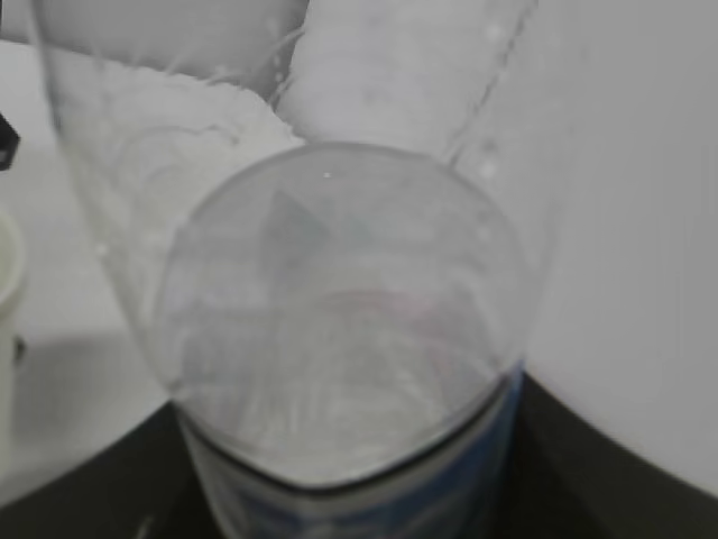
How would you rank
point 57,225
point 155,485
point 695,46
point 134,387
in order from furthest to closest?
1. point 57,225
2. point 695,46
3. point 134,387
4. point 155,485

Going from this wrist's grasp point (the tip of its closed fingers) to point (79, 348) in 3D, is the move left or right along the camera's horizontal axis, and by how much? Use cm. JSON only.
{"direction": "left", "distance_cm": 16.0}

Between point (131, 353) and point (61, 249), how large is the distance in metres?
0.115

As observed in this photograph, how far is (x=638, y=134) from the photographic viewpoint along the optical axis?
15.02 inches

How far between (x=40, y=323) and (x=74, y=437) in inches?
3.47

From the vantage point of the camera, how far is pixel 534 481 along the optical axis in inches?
2.76

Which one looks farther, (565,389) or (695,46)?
(565,389)

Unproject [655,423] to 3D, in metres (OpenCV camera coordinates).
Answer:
(0.205, 0.122, 0.386)

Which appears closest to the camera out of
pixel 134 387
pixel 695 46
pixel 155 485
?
pixel 155 485

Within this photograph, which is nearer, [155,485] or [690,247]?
[155,485]

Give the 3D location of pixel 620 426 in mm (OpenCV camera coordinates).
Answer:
(190, 130, 406)

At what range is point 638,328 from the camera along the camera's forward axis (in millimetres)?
391

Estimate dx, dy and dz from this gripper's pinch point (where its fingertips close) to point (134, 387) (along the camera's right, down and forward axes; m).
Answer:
(-0.124, 0.051, 0.183)

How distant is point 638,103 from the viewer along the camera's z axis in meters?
0.380

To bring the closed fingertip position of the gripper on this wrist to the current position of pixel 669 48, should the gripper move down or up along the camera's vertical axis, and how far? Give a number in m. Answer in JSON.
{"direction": "up", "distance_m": 0.157}

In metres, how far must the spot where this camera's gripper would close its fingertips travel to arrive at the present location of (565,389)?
0.365

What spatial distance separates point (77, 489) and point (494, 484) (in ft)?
0.201

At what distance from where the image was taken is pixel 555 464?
0.231 ft

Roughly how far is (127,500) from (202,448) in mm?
15

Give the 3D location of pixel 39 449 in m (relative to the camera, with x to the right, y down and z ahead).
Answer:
(-0.149, 0.093, 0.257)

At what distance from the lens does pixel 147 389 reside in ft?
1.004

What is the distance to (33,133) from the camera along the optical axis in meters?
0.503

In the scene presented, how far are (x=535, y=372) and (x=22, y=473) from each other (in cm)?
35.1

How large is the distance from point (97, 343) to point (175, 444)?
280mm

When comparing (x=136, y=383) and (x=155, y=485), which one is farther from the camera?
(x=136, y=383)

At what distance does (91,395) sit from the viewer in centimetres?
29.2

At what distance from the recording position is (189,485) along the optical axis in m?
0.071
